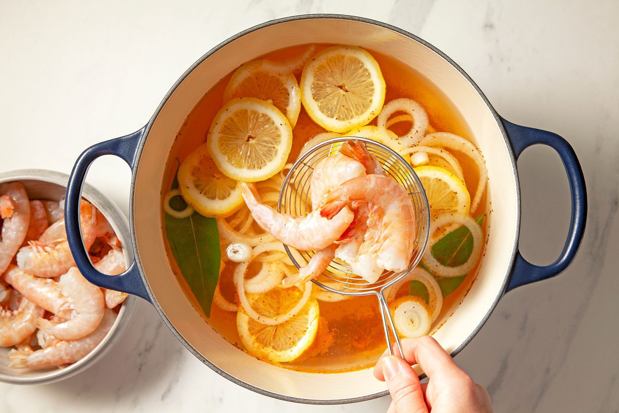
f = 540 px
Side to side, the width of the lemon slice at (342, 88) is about 6.3 cm.
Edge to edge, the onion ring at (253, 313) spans 4.9 cm.
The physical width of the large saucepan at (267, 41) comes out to 26.3 cm.
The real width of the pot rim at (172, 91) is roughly 25.1 cm.
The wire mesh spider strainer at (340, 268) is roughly 11.0 cm across.
